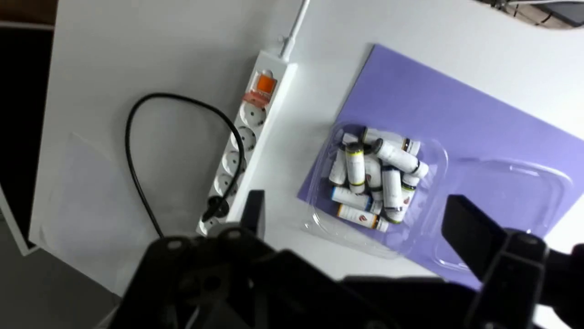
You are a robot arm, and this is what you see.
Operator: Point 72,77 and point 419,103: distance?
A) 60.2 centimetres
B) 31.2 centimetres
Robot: A) 60.2 centimetres
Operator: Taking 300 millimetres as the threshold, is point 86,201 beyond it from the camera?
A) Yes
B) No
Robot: A) Yes
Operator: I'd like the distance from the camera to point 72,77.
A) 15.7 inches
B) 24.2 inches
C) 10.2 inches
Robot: B) 24.2 inches
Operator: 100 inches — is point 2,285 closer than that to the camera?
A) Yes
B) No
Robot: A) Yes
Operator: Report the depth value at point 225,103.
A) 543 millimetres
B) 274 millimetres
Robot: A) 543 millimetres
